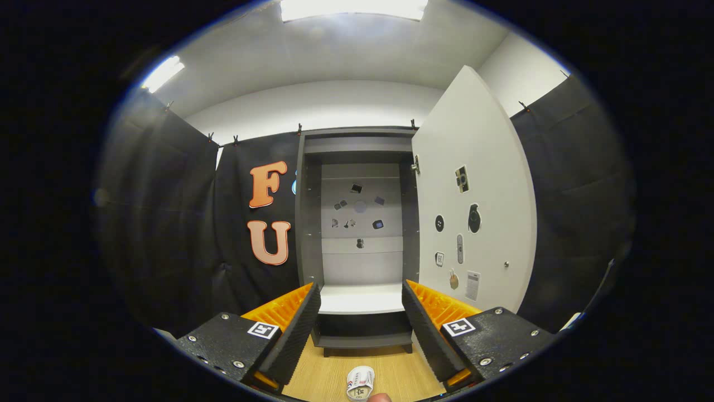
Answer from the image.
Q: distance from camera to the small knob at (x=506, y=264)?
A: 17.2 cm
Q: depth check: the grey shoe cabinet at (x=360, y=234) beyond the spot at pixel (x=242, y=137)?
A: no
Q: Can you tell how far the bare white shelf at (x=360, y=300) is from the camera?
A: 55.8 cm
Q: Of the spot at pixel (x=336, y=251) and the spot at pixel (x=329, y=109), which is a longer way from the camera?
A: the spot at pixel (x=329, y=109)
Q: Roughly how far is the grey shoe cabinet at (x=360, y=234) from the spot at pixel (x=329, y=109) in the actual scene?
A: 105.7 cm
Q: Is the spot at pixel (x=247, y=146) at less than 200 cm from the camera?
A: yes
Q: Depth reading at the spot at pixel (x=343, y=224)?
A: 77.1 cm
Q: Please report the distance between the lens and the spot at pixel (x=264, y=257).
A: 90.0 cm
